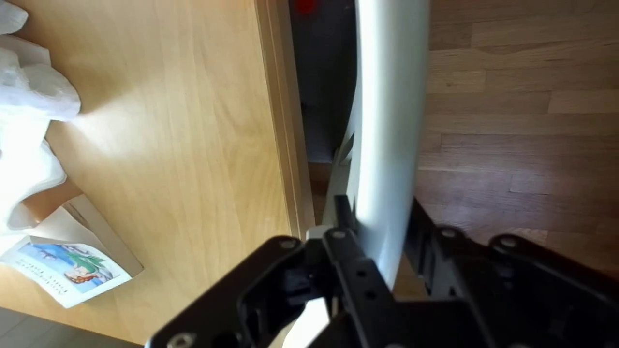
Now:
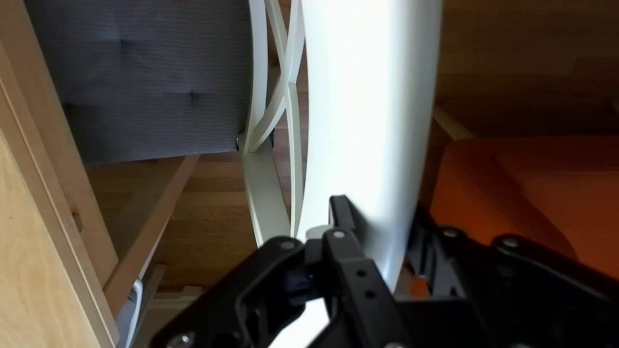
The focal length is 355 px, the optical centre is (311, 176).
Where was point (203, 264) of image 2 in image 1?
hidden
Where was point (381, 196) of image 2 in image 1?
moved
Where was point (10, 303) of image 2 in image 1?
hidden
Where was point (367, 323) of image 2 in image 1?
on the gripper
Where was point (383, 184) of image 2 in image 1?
moved
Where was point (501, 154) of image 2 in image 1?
out of view
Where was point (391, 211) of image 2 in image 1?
moved
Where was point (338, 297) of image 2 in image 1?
on the gripper
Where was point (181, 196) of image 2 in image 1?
hidden
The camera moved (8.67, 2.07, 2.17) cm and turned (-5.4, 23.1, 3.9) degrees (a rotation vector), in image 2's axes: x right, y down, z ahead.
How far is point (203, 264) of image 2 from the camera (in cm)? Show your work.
Same point in image 1: hidden, so can't triangulate
Depth by eye ≈ 143.6 cm
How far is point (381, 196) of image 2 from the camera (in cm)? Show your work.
Same point in image 1: it moved, so can't triangulate
Depth by eye ≈ 13.4 cm
